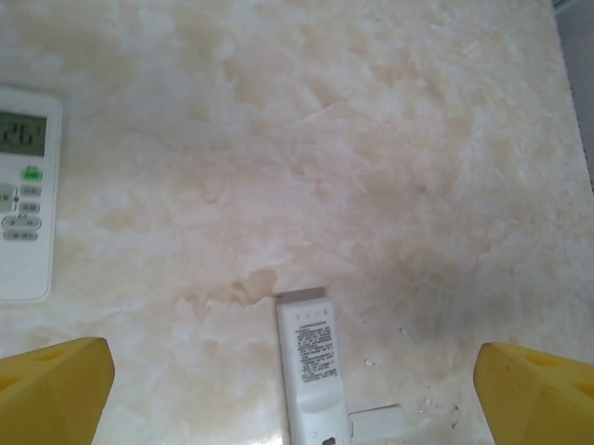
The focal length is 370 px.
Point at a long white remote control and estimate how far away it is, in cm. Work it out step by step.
Location: (30, 115)
Opposite edges: (31, 92), (31, 299)
Size in pixels = 299 - 92 = 207 px
Real size ~ 13.0 cm
Depth = focal length * real size / size in pixels = 370 * 13.0 / 207 = 23.2 cm
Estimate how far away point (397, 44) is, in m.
0.419
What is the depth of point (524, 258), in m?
0.465
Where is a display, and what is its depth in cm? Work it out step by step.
Location: (21, 132)
Opposite edges: (20, 154), (23, 115)
Size in pixels = sqrt((23 - 20)**2 + (154 - 115)**2) = 39 px
Real size ~ 2.5 cm
Depth = focal length * real size / size in pixels = 370 * 2.5 / 39 = 23.7 cm
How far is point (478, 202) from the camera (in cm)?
43.9
